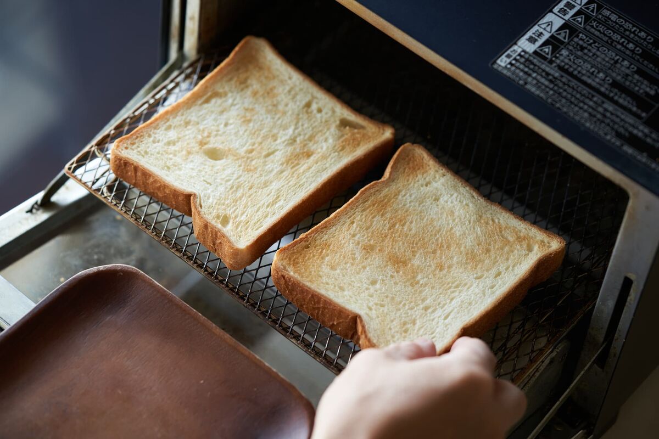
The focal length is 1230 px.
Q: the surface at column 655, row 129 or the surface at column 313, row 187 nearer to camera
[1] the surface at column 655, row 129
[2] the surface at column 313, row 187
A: [1]
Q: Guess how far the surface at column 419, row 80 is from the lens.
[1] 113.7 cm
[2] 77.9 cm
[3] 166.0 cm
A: [2]
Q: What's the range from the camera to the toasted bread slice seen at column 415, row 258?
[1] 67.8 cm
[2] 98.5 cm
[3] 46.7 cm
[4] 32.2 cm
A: [1]
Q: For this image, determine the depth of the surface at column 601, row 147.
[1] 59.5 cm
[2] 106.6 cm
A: [1]
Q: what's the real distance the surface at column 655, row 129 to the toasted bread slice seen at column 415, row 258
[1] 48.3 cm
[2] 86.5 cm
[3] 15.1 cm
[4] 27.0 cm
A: [3]
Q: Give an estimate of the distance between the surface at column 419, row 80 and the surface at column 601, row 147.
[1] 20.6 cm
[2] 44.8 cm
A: [1]
